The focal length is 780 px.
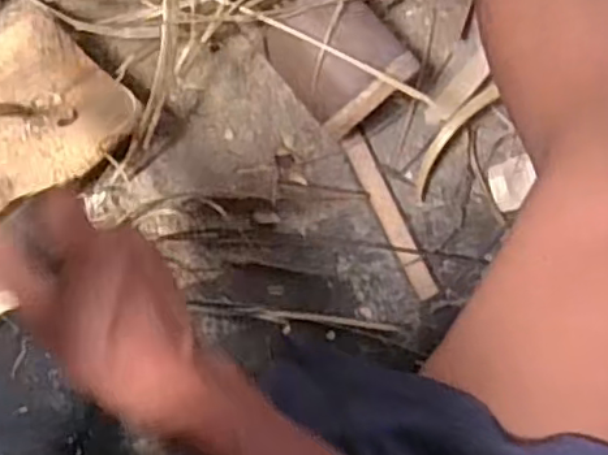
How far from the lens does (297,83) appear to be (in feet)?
1.86

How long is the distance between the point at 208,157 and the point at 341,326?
163 millimetres

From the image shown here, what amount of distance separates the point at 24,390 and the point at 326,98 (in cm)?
29.1

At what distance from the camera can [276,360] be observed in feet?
1.82

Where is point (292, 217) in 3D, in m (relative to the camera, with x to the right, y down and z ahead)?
(-0.012, -0.008, 0.595)

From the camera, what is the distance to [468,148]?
62.9 cm

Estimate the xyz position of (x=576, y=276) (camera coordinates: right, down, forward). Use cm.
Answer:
(14.6, 2.6, 45.2)

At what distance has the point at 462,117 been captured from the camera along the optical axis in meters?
0.60

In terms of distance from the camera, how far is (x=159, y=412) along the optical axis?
0.36 metres

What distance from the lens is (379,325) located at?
1.999ft

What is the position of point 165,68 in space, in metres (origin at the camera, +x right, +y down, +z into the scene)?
(-0.096, -0.110, 0.522)

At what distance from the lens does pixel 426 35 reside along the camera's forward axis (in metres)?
0.62

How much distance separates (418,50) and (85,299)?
14.26 inches

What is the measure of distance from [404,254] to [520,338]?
169mm

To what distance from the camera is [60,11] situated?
0.54 metres

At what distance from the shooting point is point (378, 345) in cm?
61.4
